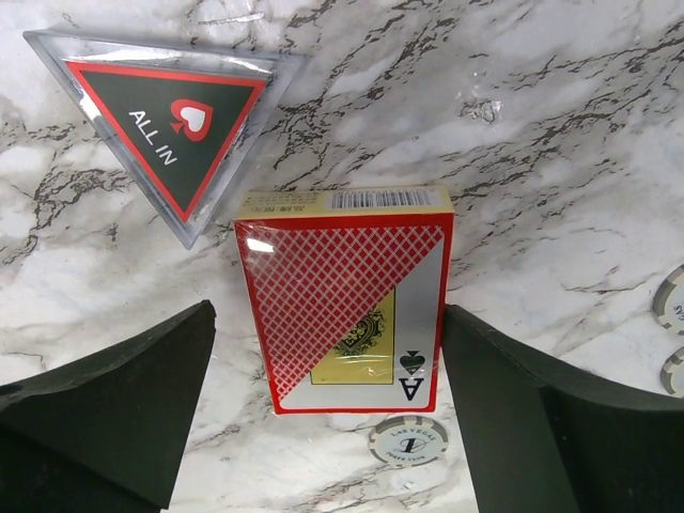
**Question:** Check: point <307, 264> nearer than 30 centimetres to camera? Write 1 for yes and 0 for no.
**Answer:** 1

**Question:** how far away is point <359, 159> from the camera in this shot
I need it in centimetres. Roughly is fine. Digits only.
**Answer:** 13

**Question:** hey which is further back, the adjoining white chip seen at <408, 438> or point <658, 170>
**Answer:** adjoining white chip seen at <408, 438>

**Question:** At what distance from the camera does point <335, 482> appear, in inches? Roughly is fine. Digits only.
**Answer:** 9

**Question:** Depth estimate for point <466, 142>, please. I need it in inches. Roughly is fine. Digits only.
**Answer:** 5

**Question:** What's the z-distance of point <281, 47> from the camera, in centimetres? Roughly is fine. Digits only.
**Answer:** 12

